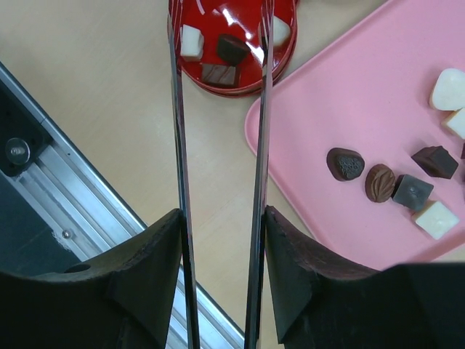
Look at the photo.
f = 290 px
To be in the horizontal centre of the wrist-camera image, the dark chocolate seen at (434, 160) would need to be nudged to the left.
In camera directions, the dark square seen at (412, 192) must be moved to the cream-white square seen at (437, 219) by 23 mm right, 25 mm down and 2 mm forward.
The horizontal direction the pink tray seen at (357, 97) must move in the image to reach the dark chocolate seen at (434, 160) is right.
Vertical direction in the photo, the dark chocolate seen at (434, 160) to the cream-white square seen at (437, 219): down.
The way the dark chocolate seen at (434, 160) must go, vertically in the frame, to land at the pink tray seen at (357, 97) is up.
